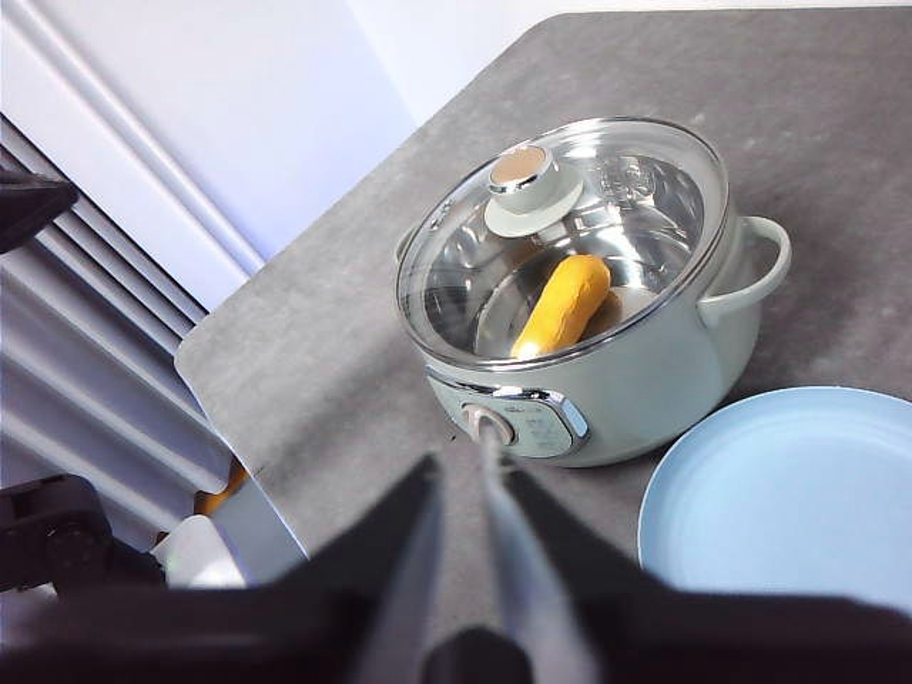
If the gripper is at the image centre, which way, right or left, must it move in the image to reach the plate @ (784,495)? right
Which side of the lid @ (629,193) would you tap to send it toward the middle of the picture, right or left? right
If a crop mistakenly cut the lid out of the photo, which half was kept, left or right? left
